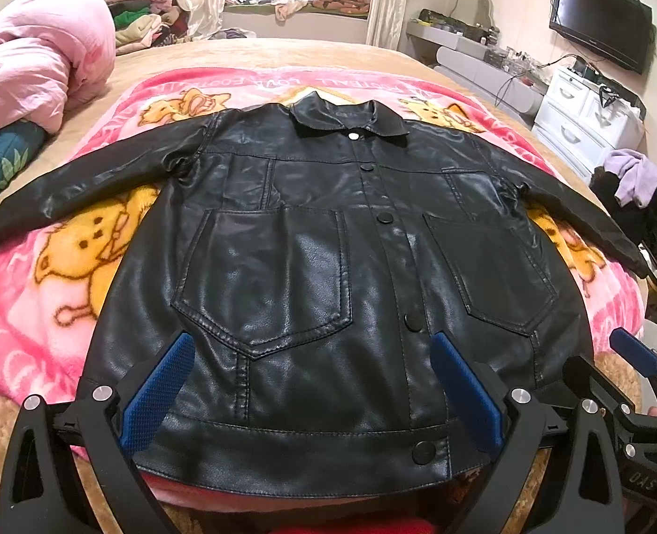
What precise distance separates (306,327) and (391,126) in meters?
0.379

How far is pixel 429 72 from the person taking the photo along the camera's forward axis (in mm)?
1058

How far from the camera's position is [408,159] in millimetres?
393

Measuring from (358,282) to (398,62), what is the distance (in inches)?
52.46

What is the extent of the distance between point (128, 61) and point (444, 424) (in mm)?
1756

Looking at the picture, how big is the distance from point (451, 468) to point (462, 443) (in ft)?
0.067

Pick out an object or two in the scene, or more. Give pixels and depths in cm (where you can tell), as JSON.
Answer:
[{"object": "black leather jacket", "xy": [311, 247], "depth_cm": 23.6}, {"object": "pink quilt", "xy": [19, 78]}, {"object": "pink cartoon blanket", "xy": [29, 331]}]

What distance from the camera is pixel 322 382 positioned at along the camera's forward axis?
0.556 feet

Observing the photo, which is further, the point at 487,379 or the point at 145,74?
the point at 145,74

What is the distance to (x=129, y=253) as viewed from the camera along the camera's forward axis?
0.199 m

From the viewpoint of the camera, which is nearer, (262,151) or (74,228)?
(74,228)

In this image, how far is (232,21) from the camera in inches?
73.81

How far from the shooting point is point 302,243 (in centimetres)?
23.7

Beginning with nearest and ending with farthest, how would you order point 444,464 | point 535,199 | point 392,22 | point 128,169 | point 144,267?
point 444,464 < point 144,267 < point 128,169 < point 535,199 < point 392,22

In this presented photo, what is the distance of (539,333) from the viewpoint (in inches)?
8.20

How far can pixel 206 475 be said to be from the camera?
0.395 feet

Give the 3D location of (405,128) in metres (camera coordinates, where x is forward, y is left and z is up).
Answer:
(0.437, -0.133, 0.230)

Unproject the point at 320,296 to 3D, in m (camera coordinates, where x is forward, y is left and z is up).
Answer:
(0.208, 0.005, -0.021)
